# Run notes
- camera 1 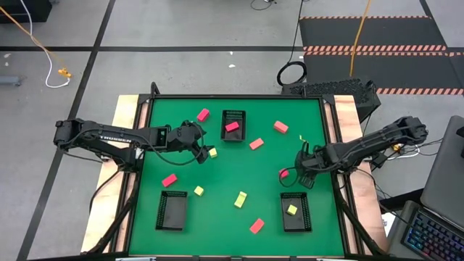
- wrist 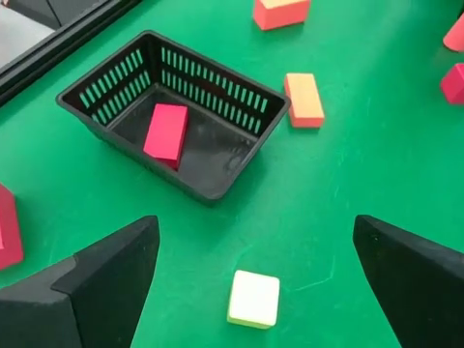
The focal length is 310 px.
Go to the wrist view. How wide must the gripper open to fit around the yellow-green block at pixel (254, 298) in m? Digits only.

0.03

